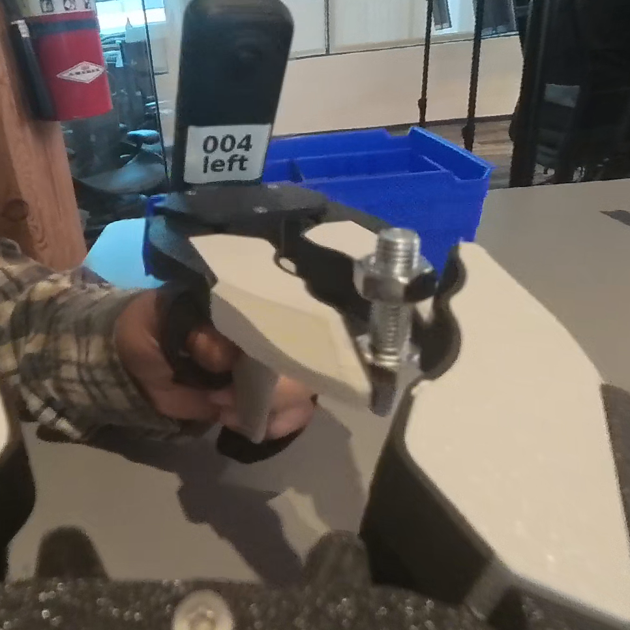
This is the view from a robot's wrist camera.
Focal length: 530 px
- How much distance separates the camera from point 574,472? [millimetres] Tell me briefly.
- Point 574,472 is at a depth of 79 millimetres.
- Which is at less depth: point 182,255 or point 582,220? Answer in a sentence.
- The nearer to the camera, of point 182,255 and point 582,220, is point 182,255.
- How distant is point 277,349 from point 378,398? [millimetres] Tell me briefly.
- Between point 378,398 and point 277,349, the distance is 28 millimetres.
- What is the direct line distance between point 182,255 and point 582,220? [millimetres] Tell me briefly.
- The estimated distance from point 582,220 to point 182,255 is 568 millimetres.
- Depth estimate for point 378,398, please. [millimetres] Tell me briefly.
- In camera coordinates, point 378,398 has a depth of 142 millimetres.
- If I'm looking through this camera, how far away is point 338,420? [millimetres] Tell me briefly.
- Looking through the camera, point 338,420 is about 333 millimetres away.
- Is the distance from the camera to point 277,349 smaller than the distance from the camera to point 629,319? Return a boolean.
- True
